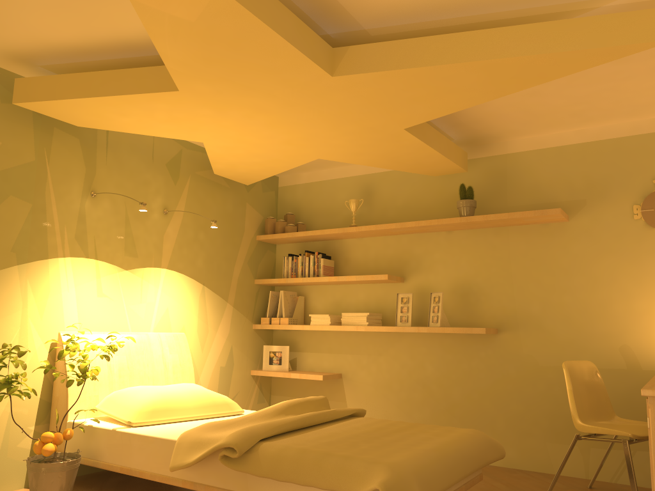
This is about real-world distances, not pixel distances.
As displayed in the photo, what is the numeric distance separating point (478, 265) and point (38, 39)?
3.24 meters

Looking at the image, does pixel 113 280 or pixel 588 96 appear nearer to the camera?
pixel 588 96

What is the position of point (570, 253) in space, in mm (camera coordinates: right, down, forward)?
(1713, 56, 3992)

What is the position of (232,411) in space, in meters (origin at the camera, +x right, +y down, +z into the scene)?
(-0.60, 1.05, 3.59)

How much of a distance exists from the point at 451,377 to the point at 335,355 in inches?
41.2

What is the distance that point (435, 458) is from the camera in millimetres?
2414

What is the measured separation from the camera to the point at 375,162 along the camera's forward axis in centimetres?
414

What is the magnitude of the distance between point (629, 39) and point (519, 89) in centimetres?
56

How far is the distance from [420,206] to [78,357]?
279 cm

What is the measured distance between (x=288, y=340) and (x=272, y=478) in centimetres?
280

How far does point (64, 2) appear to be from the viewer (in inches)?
103

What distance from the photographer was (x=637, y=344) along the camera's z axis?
12.1 ft

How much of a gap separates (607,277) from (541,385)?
0.87 meters

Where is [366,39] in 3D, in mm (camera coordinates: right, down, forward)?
(197, -1048, 2881)

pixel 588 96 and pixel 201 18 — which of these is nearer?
pixel 201 18

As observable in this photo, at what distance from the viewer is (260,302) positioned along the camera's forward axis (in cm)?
516

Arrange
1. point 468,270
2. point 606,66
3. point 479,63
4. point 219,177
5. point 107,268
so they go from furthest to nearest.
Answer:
1. point 219,177
2. point 468,270
3. point 107,268
4. point 606,66
5. point 479,63

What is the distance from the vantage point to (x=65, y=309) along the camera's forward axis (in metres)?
3.54

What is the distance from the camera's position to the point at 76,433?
3207 mm

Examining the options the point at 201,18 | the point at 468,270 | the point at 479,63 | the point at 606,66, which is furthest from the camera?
the point at 468,270

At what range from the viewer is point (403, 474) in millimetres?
2146

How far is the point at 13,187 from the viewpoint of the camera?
3306 millimetres

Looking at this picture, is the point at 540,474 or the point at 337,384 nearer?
the point at 540,474
